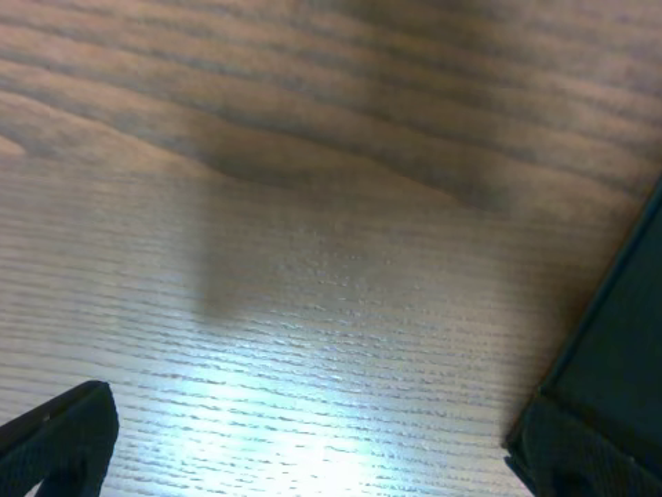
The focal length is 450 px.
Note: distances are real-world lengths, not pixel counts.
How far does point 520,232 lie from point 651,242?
0.163 feet

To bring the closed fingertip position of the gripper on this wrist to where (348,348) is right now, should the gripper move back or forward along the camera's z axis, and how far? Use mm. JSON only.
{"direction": "forward", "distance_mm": 73}

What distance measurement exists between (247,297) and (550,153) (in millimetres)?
125

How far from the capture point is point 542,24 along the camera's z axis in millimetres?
167

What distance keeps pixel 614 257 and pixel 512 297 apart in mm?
42

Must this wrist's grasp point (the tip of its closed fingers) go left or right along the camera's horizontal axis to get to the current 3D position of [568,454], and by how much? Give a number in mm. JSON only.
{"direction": "right", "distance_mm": 47}

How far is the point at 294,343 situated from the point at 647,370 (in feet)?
0.44

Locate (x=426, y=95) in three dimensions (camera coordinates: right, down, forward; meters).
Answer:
(0.035, -0.056, 0.166)

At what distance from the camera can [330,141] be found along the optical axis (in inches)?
6.46

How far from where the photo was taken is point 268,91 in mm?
162

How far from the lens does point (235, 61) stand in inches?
6.32

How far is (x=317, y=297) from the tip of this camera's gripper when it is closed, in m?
0.07

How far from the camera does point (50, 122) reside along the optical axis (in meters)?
0.16

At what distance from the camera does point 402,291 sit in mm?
168

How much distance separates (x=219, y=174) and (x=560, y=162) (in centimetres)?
12.7

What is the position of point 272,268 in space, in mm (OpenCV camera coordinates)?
(-22, 7, 165)

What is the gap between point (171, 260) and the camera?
162 millimetres

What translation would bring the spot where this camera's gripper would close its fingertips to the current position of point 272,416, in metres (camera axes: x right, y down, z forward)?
(-0.018, 0.029, 0.072)

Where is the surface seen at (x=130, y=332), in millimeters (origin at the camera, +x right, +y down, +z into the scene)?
(-74, 31, 163)

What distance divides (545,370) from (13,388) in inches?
7.88

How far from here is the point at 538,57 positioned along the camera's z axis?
0.17m

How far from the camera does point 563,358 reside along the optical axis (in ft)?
0.56
